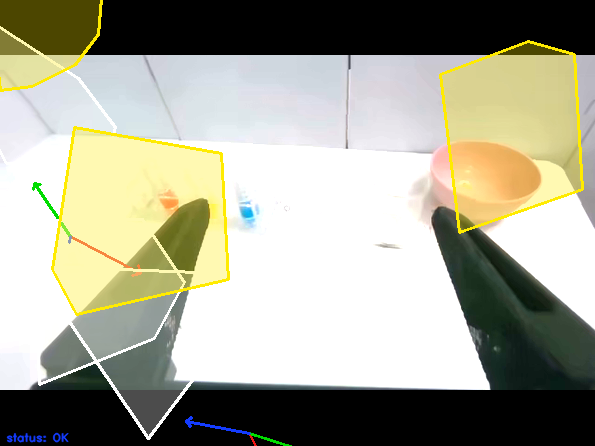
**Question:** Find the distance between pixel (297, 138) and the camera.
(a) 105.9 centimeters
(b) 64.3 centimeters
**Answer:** b

